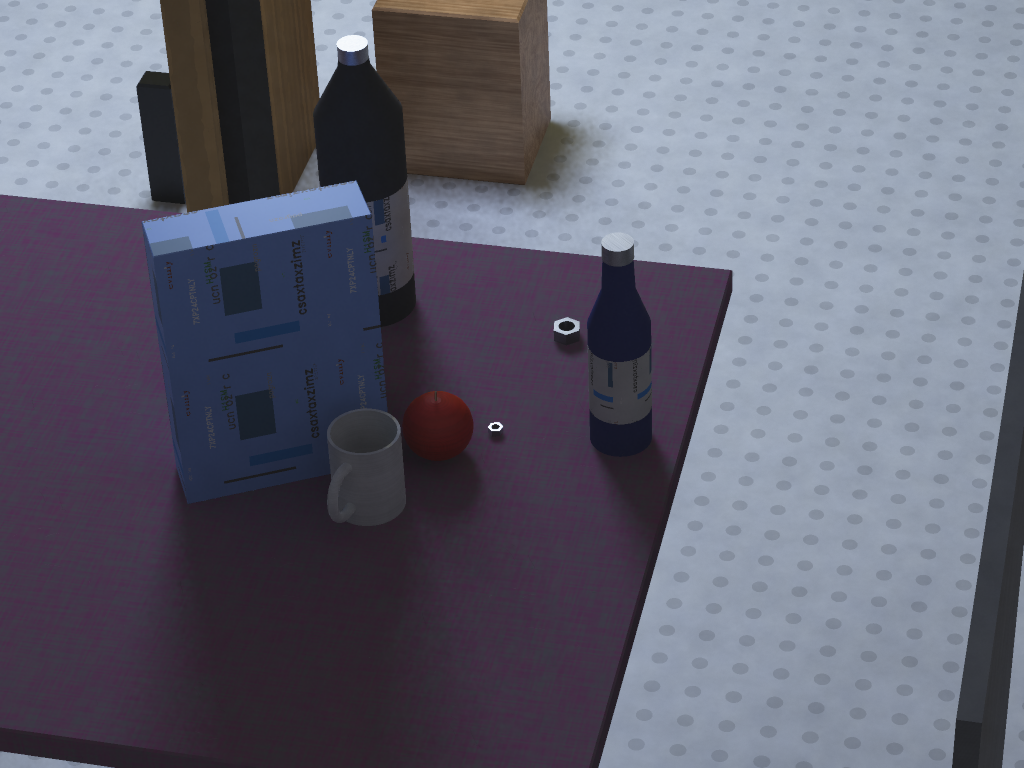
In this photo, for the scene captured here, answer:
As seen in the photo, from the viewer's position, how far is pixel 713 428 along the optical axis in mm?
4039

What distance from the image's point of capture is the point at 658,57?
4.814 m

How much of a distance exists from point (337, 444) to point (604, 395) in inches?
10.06

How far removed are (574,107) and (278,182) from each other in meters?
0.605

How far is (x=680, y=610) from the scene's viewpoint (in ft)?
12.296

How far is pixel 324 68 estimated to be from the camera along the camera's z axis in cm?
482.5

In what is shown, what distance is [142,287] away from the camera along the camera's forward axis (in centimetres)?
299.8

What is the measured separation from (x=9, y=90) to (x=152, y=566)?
2.308 metres

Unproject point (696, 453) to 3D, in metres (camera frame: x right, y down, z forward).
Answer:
(0.257, 0.097, 3.997)

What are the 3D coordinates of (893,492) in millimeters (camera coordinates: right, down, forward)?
(520, 148, 3917)

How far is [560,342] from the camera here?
289.6cm

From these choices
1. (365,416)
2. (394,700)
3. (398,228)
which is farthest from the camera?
(398,228)

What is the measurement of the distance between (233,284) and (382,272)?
12.90 inches

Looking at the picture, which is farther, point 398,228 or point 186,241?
point 398,228

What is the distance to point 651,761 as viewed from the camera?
3.536 meters

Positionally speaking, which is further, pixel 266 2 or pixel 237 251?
pixel 266 2

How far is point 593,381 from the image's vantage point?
2714 millimetres

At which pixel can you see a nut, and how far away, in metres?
(566,331), 2.889 metres
